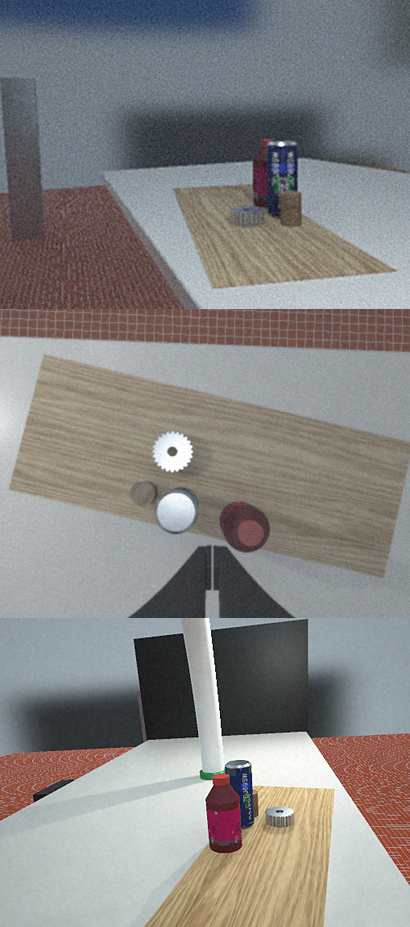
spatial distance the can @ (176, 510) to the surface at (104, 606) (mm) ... 236
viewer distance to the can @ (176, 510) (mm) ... 467
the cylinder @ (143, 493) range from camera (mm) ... 548
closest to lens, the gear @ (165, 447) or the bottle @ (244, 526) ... bottle
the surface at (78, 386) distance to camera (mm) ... 604
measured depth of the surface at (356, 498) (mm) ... 606
